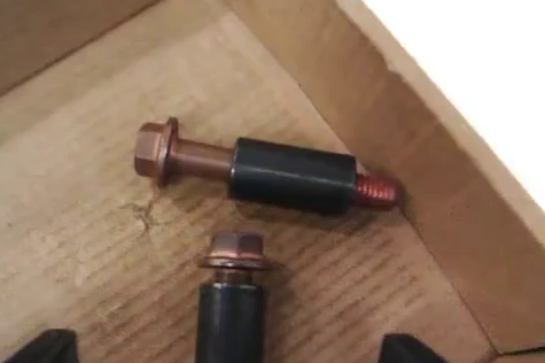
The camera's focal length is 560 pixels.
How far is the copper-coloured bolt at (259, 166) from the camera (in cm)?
15.3
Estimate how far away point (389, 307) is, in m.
0.159
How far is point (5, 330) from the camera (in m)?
0.156
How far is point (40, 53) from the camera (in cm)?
16.8
